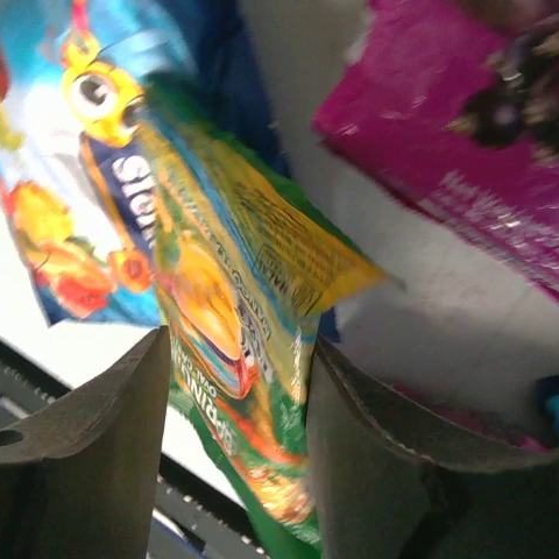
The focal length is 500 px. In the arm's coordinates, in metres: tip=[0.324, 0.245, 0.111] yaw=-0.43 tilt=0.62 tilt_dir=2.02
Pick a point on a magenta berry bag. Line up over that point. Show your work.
Magenta berry bag: pixel (538, 131)
Where the gripper would land: (339, 223)
Offset right in the image: about 0.064 m
Offset up in the image: about 0.062 m
Image right, in the arm's axes = (cos(yaw), sin(yaw)) = (cos(-0.43), sin(-0.43)) = (0.909, -0.417)
Image up, in the arm's axes = (-sin(yaw), cos(yaw)) = (0.417, 0.909)
Move = offset right * image right + offset up * image up = 0.064 * (0.909, -0.417) + 0.062 * (0.417, 0.909) = (0.084, 0.030) m
New position = tip + move = (0.324, 0.245) + (0.084, 0.030) = (0.408, 0.275) m
Length of the move = sqrt(0.084^2 + 0.030^2) = 0.089 m
Lined up before the move (within 0.02 m)? 0.089 >= 0.02, so no
